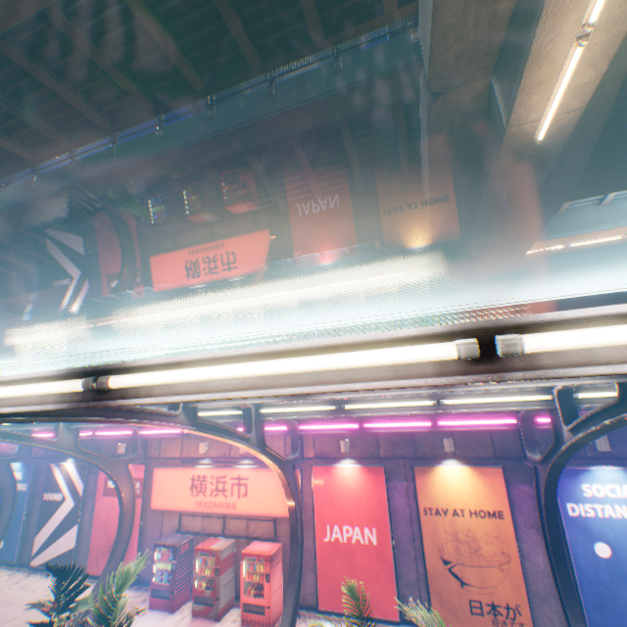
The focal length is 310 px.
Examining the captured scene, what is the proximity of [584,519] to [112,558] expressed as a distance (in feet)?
50.9

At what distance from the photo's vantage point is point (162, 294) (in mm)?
22547

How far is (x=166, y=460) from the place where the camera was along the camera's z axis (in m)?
13.7

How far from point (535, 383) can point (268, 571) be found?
10.5 metres

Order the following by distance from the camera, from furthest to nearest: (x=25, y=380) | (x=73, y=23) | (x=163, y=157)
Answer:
(x=163, y=157), (x=73, y=23), (x=25, y=380)

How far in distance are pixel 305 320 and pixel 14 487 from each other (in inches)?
1025

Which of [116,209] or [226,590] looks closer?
[226,590]

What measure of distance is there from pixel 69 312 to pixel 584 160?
32304 millimetres

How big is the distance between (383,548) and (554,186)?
12.9 meters

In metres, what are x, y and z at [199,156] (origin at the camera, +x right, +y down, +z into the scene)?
(-4.28, -5.90, 11.76)

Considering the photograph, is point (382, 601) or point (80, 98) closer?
point (80, 98)

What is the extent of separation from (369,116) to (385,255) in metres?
8.74

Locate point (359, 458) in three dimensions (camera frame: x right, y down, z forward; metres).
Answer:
(1.63, 5.17, 11.22)

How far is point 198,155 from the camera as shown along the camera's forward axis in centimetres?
1179

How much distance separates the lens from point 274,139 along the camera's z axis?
10.7 meters

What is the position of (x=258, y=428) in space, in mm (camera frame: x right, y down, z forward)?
(-1515, 3150, 8578)

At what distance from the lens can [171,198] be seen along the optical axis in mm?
13539

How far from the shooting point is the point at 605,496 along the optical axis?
28.8ft

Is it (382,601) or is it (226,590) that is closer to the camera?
(382,601)

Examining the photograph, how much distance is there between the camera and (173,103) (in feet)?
30.1

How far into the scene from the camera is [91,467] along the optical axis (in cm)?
1490

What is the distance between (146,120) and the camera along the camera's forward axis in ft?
31.7

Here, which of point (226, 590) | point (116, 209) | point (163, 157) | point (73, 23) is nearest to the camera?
point (73, 23)
